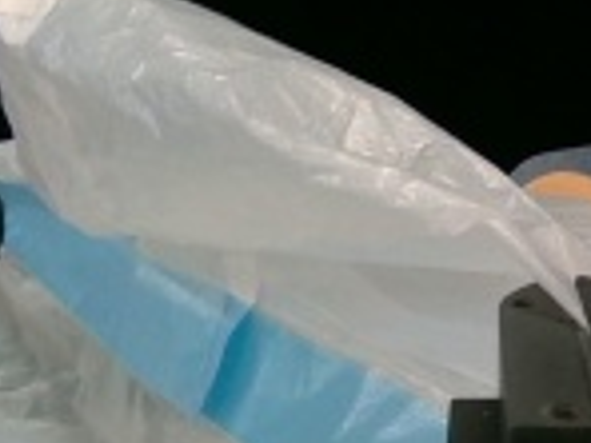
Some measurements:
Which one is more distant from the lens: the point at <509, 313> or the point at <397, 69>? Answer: Of the point at <509, 313> and the point at <397, 69>, the more distant from the viewpoint is the point at <397, 69>.
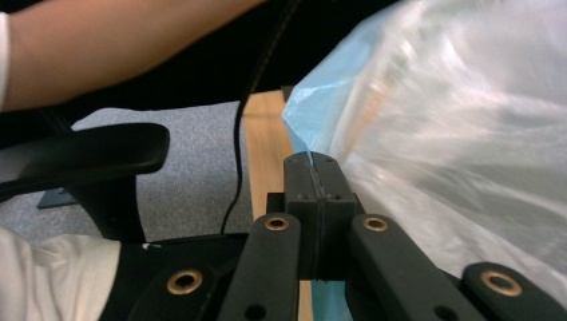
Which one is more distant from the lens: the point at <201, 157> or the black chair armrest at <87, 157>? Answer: Of the point at <201, 157> and the black chair armrest at <87, 157>, the more distant from the viewpoint is the point at <201, 157>.
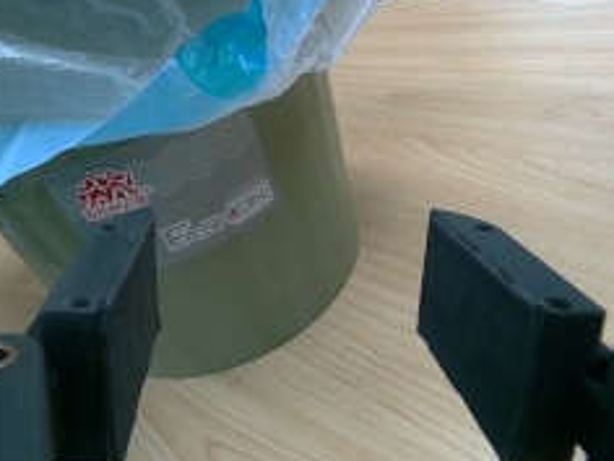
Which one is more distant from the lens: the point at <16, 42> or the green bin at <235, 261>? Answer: Of the point at <16, 42> and the green bin at <235, 261>, the more distant from the viewpoint is the green bin at <235, 261>.
